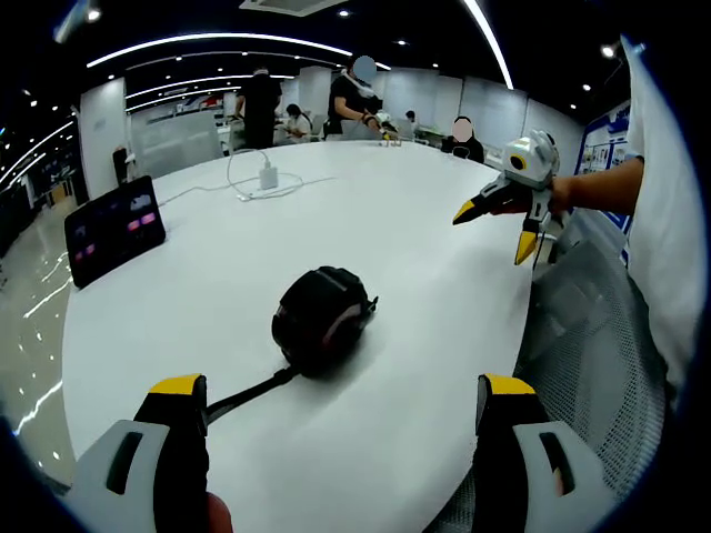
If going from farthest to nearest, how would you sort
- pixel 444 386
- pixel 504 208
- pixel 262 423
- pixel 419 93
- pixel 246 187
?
1. pixel 419 93
2. pixel 246 187
3. pixel 504 208
4. pixel 444 386
5. pixel 262 423

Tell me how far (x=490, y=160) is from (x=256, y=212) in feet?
10.669

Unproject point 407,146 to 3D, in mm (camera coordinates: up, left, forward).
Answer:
(930, -436, 1553)

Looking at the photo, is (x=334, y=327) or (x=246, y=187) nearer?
(x=334, y=327)

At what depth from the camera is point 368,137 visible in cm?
155.3

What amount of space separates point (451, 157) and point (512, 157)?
147.7 cm

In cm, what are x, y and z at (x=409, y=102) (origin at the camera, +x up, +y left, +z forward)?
(456.7, -164.9, 508.2)

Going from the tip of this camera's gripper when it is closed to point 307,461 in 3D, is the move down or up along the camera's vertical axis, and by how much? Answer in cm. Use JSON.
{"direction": "down", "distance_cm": 9.1}

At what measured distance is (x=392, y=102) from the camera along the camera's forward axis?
5378 millimetres

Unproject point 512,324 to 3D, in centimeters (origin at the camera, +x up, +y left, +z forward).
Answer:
(-7.6, -22.8, 26.4)

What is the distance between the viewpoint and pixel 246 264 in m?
0.318

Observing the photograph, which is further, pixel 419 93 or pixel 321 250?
pixel 419 93

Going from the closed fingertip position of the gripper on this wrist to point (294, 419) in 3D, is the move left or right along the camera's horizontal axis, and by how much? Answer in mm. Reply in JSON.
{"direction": "left", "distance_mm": 49}

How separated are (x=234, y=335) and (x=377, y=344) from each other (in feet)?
0.498

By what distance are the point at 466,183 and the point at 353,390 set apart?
930 millimetres

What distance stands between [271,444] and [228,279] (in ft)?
0.722

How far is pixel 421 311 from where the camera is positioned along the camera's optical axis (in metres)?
0.276

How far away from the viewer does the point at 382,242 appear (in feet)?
1.297

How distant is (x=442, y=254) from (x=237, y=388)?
14.24 inches

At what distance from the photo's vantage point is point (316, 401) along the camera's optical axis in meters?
0.181

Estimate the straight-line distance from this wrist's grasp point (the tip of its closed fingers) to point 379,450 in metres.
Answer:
0.096

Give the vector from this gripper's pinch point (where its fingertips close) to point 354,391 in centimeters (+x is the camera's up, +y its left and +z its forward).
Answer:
(-5.1, -0.2, 7.7)

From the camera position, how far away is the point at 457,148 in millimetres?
1434

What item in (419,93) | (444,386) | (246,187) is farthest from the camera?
(419,93)

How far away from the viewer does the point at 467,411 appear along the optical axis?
6.86 inches

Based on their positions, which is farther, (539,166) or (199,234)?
(199,234)

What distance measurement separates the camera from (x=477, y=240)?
0.446 meters
